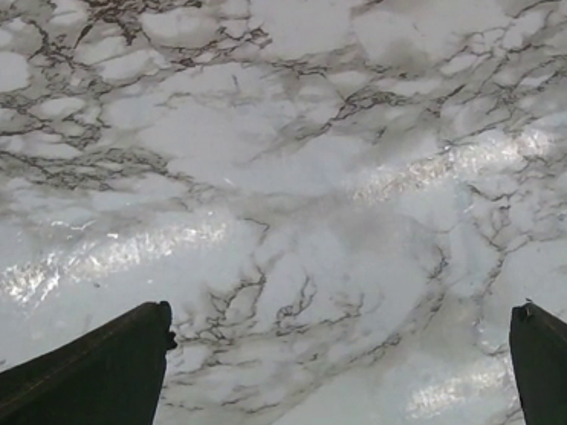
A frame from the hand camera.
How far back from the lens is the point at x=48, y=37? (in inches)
Estimated at 13.1 inches.
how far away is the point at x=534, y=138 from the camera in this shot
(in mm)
The point at x=534, y=138 sits about 345 millimetres away.
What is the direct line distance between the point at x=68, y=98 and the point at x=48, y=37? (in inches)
Somewhere around 1.3 inches.
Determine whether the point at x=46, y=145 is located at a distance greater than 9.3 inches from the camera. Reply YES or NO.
YES
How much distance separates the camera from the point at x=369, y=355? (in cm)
Looks like 32.6 centimetres.
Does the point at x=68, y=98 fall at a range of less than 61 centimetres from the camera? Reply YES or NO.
YES
